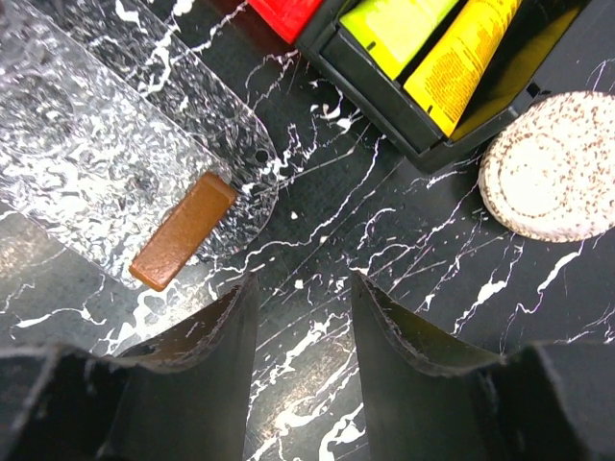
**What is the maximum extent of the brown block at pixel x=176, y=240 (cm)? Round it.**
approximately 6 centimetres

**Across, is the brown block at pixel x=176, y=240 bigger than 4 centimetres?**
no

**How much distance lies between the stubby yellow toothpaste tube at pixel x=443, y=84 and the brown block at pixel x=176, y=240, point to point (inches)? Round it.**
approximately 7 inches

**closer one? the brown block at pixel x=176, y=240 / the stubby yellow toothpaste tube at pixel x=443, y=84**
the brown block

